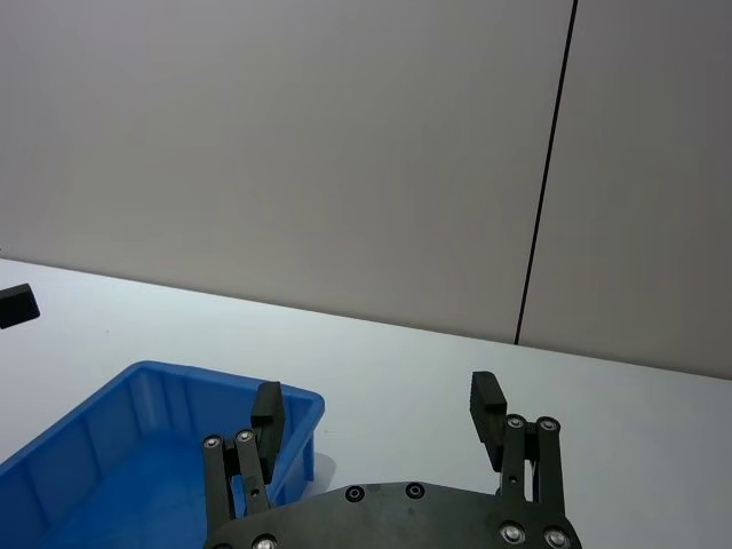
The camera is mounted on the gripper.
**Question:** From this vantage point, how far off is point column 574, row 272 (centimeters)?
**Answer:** Approx. 51.2 cm

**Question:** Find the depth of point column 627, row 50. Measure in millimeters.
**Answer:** Approx. 419 mm

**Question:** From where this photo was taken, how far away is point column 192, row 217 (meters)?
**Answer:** Approx. 0.633 m

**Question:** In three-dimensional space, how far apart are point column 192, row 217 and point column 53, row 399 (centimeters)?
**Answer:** Approx. 28.5 cm

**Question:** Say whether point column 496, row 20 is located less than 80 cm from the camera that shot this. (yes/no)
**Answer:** Yes

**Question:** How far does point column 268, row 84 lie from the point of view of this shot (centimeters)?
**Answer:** Approx. 54.0 cm

